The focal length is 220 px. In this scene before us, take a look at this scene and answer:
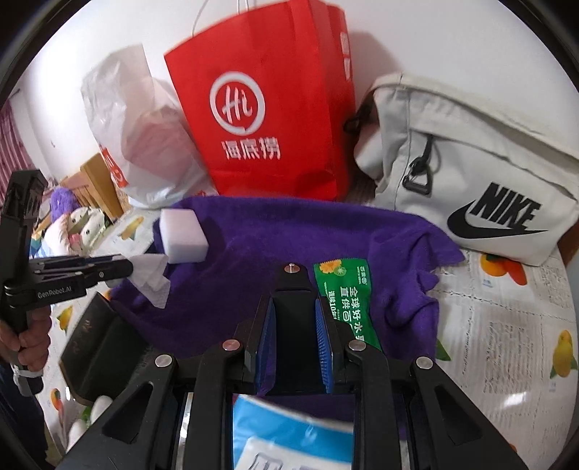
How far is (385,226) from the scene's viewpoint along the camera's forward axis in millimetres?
227

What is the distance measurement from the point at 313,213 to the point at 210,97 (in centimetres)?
20.8

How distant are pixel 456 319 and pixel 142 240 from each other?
0.47 metres

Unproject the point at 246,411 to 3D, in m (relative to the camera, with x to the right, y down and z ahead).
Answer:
(-0.028, 0.096, 0.101)

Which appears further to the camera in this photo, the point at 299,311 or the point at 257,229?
the point at 257,229

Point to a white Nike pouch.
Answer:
(470, 181)

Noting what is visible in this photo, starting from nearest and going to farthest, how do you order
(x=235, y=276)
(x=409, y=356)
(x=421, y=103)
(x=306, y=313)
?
(x=306, y=313) → (x=409, y=356) → (x=421, y=103) → (x=235, y=276)

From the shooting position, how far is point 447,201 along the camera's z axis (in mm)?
187

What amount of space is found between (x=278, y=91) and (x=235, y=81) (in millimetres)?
58

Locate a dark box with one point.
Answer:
(97,347)

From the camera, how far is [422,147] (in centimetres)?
18.3

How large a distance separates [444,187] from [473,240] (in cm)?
7.4

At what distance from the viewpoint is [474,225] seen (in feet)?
0.59

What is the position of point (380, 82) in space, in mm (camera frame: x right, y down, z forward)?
(91, -172, 174)

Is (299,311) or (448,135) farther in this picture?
(448,135)

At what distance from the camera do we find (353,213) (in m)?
0.24

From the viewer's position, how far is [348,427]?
0.09m

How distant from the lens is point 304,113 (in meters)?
0.21

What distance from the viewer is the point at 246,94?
0.21m
